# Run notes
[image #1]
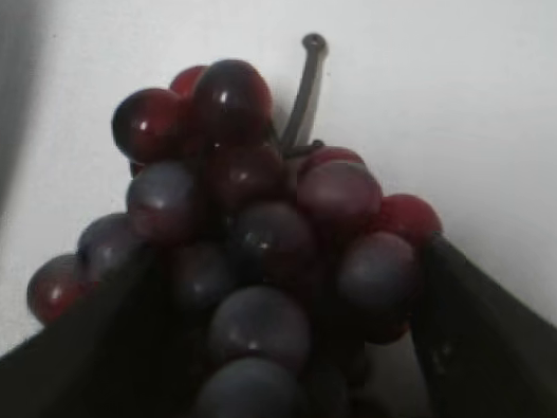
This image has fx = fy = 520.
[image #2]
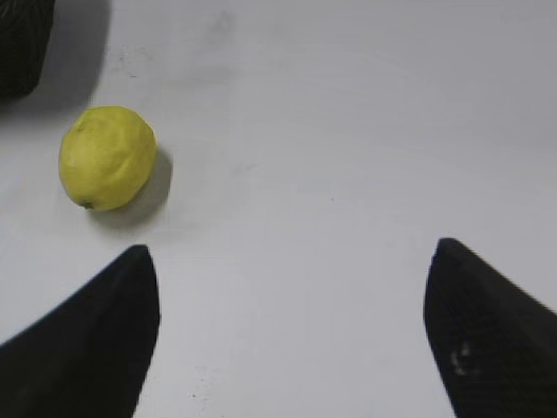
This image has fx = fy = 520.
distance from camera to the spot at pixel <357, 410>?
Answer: 325 millimetres
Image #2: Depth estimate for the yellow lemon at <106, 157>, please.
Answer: 371 millimetres
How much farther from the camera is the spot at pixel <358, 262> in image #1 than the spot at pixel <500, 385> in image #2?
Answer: 22 millimetres
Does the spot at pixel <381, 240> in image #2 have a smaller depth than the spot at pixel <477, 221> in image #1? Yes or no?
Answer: no
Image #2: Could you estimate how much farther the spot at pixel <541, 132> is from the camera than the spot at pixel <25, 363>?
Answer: 333 millimetres
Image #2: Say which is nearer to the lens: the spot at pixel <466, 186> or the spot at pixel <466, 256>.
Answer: the spot at pixel <466, 256>
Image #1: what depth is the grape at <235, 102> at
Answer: 118 millimetres
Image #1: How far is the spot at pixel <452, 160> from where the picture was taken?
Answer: 136 millimetres
